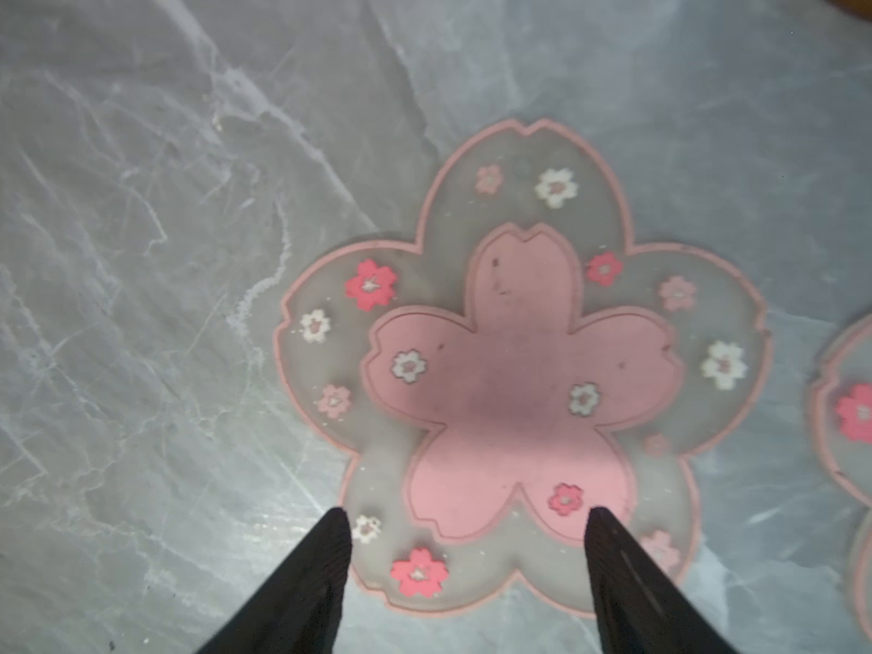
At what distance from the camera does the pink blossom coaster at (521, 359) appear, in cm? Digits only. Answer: 11.8
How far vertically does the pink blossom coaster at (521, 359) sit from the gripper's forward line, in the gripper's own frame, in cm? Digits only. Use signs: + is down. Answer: -2.3
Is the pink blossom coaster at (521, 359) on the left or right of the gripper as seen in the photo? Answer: right
